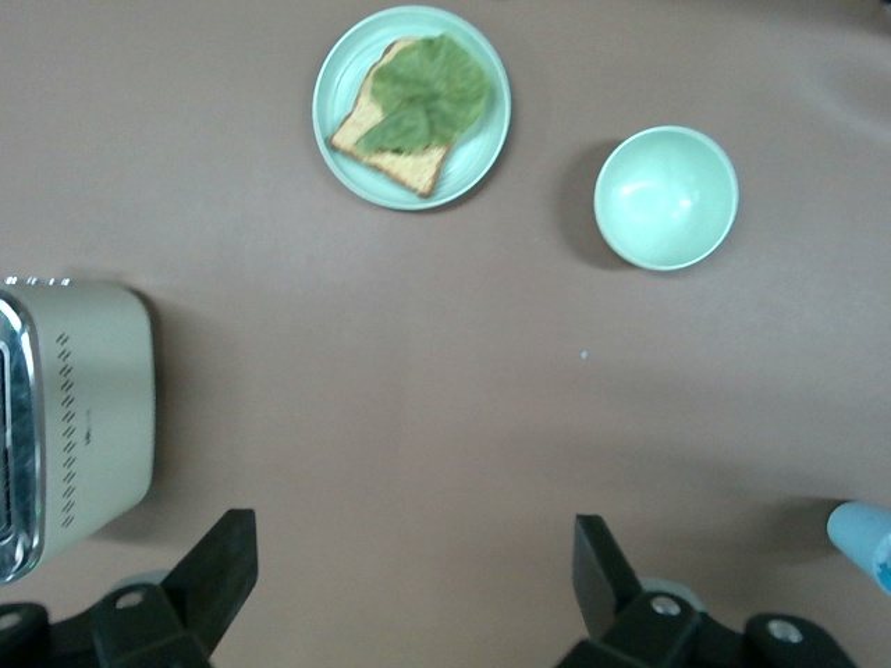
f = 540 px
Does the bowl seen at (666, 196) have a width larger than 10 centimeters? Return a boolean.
true
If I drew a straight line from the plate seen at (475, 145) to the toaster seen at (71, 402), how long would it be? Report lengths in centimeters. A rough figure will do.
45 centimeters
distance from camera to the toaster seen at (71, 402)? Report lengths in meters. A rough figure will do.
0.46 meters
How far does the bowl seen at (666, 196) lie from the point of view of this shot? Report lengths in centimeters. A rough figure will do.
55 centimeters
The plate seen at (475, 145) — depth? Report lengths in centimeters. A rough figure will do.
56 centimeters
